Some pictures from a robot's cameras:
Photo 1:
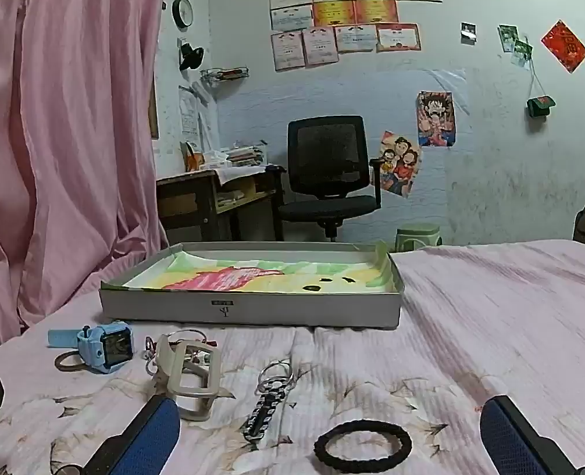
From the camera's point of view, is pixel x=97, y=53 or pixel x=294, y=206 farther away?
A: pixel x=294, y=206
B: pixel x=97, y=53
A
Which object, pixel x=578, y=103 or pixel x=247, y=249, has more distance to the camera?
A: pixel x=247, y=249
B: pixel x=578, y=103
B
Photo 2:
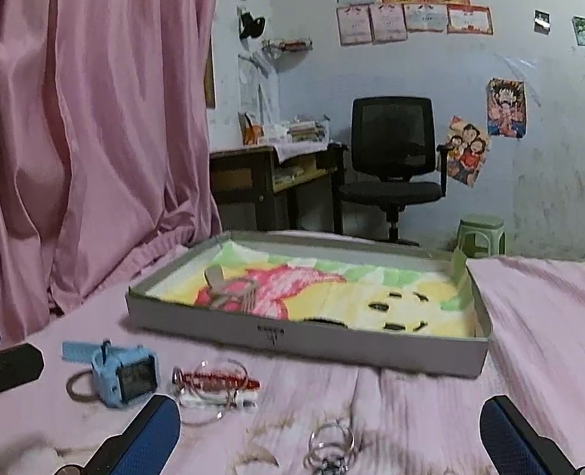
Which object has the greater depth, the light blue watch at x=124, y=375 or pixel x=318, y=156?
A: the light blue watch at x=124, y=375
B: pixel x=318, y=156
B
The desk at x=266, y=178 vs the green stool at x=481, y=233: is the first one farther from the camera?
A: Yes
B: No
B
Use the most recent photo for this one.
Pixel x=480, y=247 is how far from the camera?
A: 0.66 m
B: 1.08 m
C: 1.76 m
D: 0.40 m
C
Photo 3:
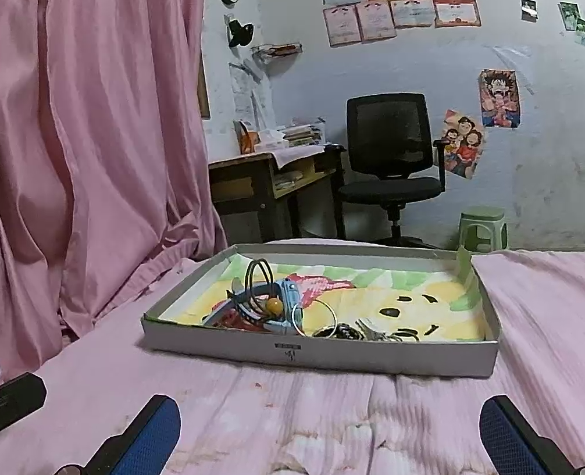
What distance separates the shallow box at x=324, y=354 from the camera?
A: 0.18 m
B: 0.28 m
B
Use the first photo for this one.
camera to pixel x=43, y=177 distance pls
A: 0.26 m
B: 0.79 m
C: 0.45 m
B
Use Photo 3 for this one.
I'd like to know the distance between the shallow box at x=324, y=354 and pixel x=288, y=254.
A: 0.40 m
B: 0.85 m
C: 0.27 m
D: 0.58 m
C
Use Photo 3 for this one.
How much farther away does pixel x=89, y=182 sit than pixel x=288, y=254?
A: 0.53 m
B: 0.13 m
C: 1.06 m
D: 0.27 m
D
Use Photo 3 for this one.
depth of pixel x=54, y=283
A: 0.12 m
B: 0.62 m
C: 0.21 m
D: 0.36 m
B
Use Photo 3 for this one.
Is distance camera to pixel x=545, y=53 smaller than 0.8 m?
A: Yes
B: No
B
